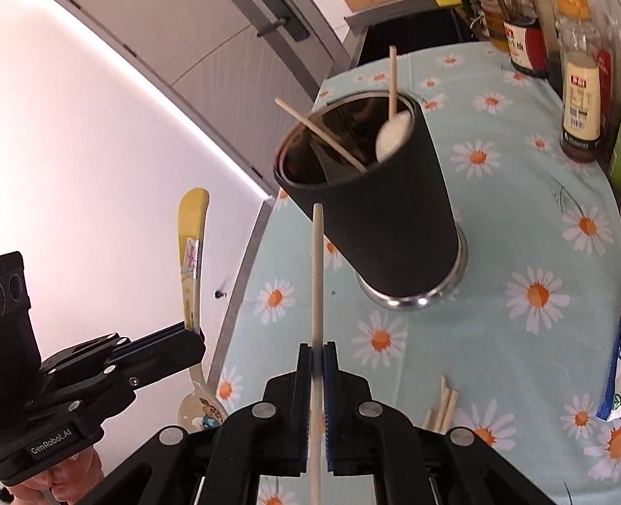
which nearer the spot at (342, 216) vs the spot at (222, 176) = The spot at (342, 216).
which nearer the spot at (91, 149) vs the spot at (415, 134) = The spot at (415, 134).
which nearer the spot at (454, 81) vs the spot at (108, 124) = The spot at (454, 81).
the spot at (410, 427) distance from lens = 0.07m.
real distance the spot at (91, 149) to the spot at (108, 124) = 0.16m.
